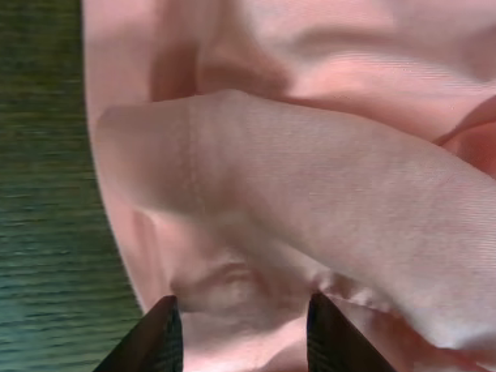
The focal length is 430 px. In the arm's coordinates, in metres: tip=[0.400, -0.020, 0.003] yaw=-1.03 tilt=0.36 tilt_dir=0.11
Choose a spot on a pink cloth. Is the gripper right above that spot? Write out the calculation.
Pink cloth: at (375, 95)
Where the gripper would land: (242, 310)
Offset right in the image: about 0.030 m
Offset up in the image: about 0.050 m
Image right, in the arm's axes = (cos(yaw), sin(yaw)) = (cos(-1.03), sin(-1.03)) = (0.515, -0.857)
Image up, in the arm's axes = (-sin(yaw), cos(yaw)) = (0.857, 0.515)
Move = offset right * image right + offset up * image up = 0.030 * (0.515, -0.857) + 0.050 * (0.857, 0.515) = (0.058, 0.000) m
New position = tip + move = (0.400, -0.020) + (0.058, 0.000) = (0.458, -0.020) m
Length of the move = sqrt(0.058^2 + 0.000^2) = 0.058 m
Lined up (within 0.02 m)? 0.058 >= 0.02, so no
